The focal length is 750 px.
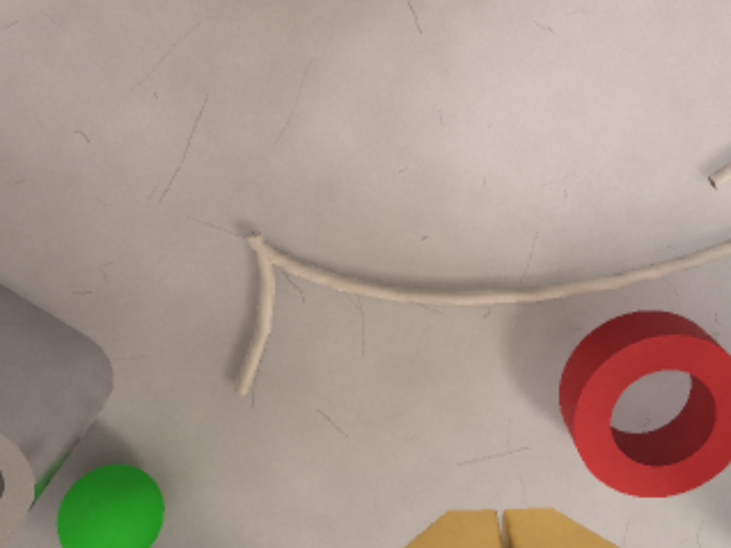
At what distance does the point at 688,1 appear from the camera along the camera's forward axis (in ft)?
0.644

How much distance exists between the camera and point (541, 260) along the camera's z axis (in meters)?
0.221

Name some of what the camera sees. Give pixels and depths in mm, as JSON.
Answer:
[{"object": "ball", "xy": [111, 517], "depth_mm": 221}]

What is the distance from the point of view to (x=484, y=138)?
0.210m

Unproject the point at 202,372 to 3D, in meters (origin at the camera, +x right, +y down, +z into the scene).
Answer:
(-0.049, 0.030, 0.235)

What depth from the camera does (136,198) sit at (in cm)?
21.8

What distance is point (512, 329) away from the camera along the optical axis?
0.229m

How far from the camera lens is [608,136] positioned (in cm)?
20.9

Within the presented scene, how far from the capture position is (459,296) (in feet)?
0.726

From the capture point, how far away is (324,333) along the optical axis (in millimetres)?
230
